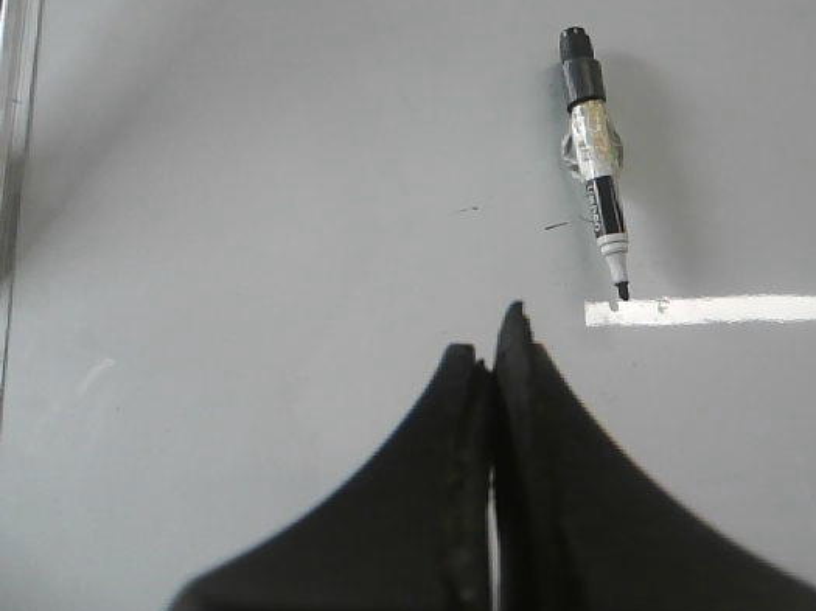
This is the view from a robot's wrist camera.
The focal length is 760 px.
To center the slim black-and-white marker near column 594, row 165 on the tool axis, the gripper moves 5 centimetres right and 3 centimetres down.
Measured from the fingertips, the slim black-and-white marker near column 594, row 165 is 25 centimetres away.
